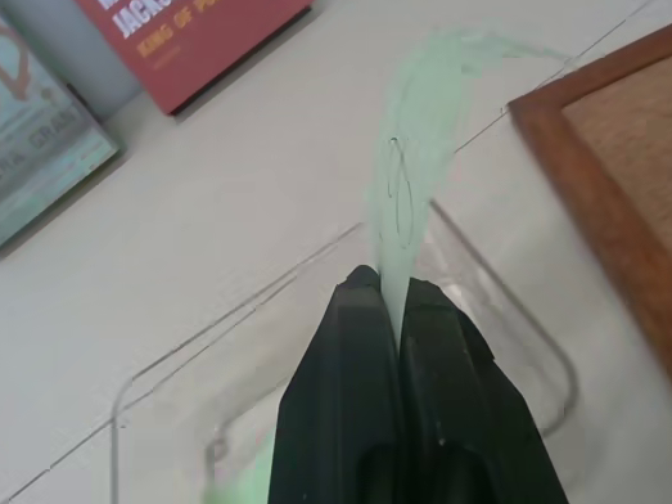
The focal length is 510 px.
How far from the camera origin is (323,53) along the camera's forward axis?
15.62 inches

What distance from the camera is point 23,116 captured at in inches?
16.83

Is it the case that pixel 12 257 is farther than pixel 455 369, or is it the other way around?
pixel 12 257

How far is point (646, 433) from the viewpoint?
147mm

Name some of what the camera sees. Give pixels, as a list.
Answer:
- green note (413, 178)

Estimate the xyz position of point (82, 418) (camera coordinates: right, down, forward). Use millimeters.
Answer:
(-138, 91, 276)

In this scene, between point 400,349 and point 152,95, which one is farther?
point 152,95

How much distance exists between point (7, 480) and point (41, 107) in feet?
0.985

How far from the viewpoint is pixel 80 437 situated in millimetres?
268

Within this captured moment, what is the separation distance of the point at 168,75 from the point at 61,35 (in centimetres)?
14.6

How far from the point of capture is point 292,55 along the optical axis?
419mm

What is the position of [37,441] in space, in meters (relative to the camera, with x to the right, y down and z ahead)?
(-0.167, 0.107, 0.283)

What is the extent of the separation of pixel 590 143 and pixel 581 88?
0.035 meters

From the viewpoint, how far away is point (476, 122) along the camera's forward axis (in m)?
0.261

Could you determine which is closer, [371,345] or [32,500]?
[371,345]

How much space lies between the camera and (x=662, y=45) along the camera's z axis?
21.7 centimetres

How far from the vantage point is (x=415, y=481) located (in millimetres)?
62

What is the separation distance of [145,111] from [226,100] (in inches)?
4.85
